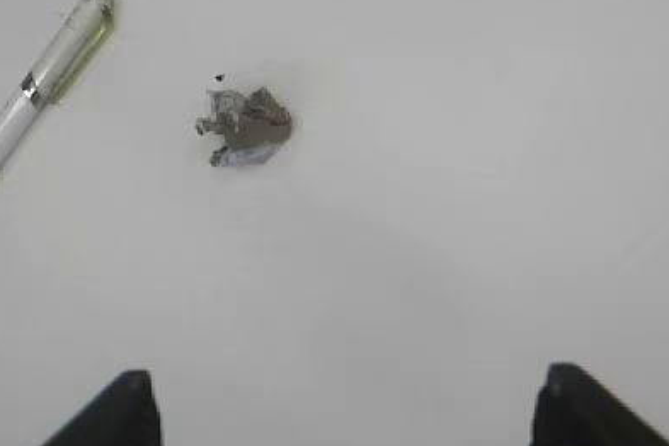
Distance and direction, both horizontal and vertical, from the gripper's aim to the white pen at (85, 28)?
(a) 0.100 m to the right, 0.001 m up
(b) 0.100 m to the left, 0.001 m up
(b)
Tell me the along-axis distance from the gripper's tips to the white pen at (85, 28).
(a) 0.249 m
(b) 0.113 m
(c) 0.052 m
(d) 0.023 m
(a)
